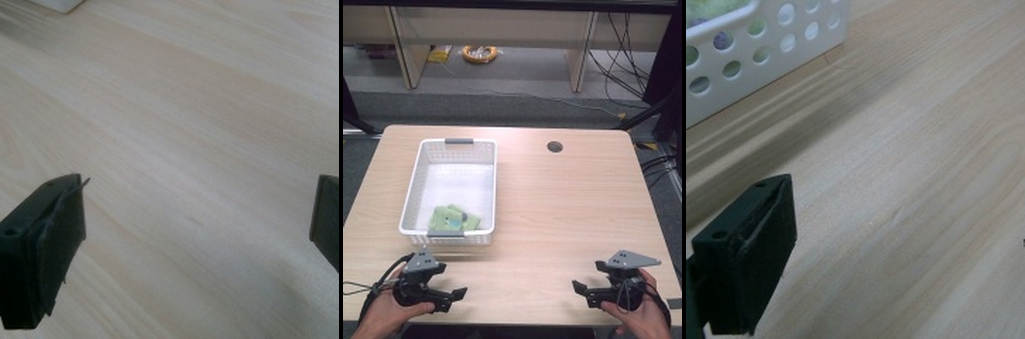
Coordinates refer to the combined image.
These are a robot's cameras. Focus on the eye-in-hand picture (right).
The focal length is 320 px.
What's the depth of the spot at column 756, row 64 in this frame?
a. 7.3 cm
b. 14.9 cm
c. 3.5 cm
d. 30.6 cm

b.

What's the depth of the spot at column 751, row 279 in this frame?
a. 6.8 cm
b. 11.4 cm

a.

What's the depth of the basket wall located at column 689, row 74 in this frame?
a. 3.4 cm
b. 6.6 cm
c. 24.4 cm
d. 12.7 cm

d.

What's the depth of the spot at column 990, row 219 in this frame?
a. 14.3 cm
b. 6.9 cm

a.

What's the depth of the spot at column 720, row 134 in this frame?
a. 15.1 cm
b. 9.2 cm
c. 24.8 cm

a.

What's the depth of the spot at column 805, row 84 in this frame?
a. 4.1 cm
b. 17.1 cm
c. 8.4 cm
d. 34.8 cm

b.

